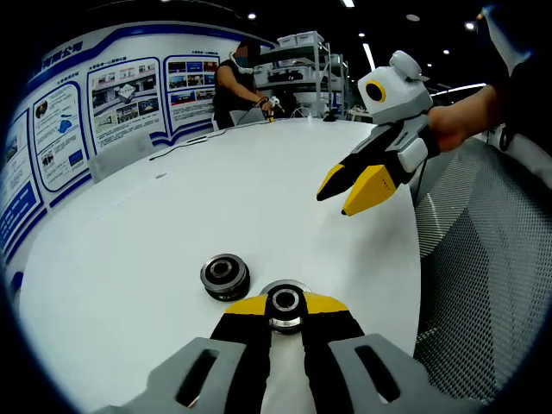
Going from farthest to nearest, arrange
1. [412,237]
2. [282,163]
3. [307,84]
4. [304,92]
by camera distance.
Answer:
[304,92] → [307,84] → [282,163] → [412,237]

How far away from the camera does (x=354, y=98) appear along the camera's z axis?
455.9 centimetres

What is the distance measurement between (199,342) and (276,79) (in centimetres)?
282.2

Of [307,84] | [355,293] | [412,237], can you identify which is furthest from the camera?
[307,84]

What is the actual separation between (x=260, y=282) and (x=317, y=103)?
2.435m

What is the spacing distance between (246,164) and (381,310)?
1.345ft

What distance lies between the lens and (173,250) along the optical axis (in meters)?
0.192

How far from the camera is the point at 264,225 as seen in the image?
0.226 metres

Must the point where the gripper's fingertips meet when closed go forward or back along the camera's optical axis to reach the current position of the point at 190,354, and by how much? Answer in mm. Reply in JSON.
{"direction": "back", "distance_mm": 70}

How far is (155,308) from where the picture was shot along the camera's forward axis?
4.87 inches

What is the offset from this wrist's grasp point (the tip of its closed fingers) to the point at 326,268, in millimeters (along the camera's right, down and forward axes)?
(39, -4, 48)

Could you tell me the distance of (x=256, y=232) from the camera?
0.216 meters

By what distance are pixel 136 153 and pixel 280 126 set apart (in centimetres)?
90.7

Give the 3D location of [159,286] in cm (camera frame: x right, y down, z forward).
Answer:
(-12.5, 7.8, 14.6)

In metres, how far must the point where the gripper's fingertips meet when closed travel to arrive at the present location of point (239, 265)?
0.054

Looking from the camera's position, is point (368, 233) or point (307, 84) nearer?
point (368, 233)

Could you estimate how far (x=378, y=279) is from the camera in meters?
0.145

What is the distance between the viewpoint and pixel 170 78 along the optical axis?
1.487 m

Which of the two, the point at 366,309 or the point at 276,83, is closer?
the point at 366,309

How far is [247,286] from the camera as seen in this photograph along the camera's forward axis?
0.149 m

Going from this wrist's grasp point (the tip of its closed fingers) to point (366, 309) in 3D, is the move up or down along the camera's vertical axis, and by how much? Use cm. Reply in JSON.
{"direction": "down", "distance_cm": 2.2}

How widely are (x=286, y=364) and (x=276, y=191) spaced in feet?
0.830

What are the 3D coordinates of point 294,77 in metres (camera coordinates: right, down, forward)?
(0.176, -1.813, 1.976)

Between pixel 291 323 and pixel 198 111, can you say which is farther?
pixel 198 111

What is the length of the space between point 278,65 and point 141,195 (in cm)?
388.4

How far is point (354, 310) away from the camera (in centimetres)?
12.3

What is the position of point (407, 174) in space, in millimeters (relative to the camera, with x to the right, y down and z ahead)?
(107, -31, 126)
